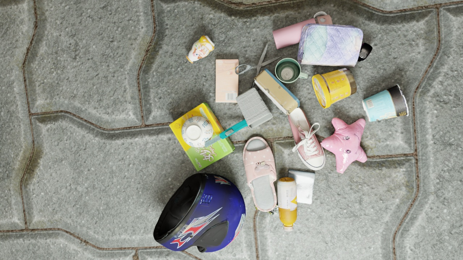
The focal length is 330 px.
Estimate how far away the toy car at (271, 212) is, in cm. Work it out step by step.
Edge pixels: (255, 210), (278, 209)
Physical span across the view ~ 8.4 cm
Apparent span = sqrt((278 - 255)**2 + (210 - 209)**2) = 23 px
Depth = focal length * physical span / apparent span = 330 * 8.4 / 23 = 120.5 cm
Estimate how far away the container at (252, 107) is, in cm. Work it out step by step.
Edge pixels: (243, 93), (261, 124)
Physical span across the view ~ 12.8 cm
Apparent span = sqrt((261 - 243)**2 + (124 - 93)**2) = 36 px
Depth = focal length * physical span / apparent span = 330 * 12.8 / 36 = 117.3 cm
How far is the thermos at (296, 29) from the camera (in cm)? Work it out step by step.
Edge pixels: (274, 41), (331, 18)
Physical span across the view ~ 21.2 cm
Apparent span = sqrt((331 - 274)**2 + (41 - 18)**2) = 61 px
Depth = focal length * physical span / apparent span = 330 * 21.2 / 61 = 114.7 cm
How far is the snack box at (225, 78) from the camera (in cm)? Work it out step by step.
Edge pixels: (227, 59), (226, 102)
Physical span across the view ~ 16.0 cm
Apparent span = sqrt((227 - 226)**2 + (102 - 59)**2) = 43 px
Depth = focal length * physical span / apparent span = 330 * 16.0 / 43 = 122.8 cm
